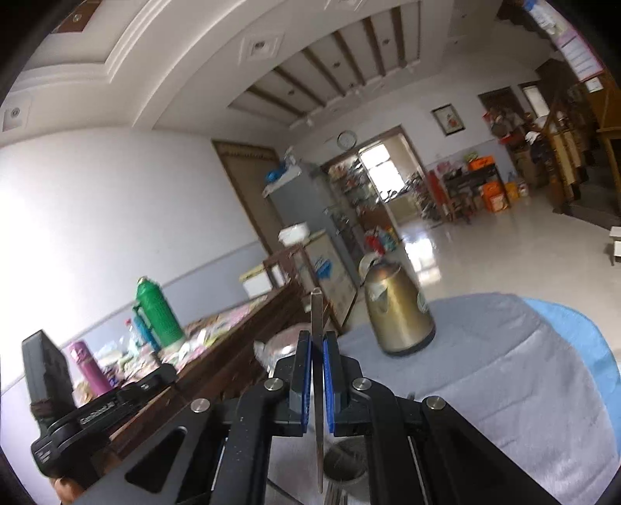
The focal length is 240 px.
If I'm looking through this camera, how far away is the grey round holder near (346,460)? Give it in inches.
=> 9.7 in
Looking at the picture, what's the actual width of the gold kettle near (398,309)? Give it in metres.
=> 0.136 m
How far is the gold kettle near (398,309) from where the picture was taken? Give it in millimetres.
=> 501 mm
